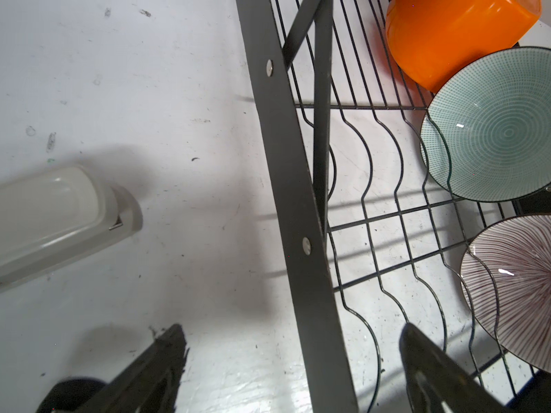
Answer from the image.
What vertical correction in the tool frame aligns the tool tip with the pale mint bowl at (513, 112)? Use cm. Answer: 6.3 cm up
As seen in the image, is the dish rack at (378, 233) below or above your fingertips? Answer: above
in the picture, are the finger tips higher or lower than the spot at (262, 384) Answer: higher
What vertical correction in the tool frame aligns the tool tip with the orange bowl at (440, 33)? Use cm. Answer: 11.9 cm up
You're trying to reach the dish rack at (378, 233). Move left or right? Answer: right
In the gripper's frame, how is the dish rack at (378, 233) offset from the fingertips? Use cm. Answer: 7.6 cm right, then 2.3 cm down, then 10.3 cm forward
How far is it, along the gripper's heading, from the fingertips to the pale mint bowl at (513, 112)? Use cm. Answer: 14.0 cm
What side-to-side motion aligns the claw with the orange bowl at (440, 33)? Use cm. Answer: 13.2 cm right
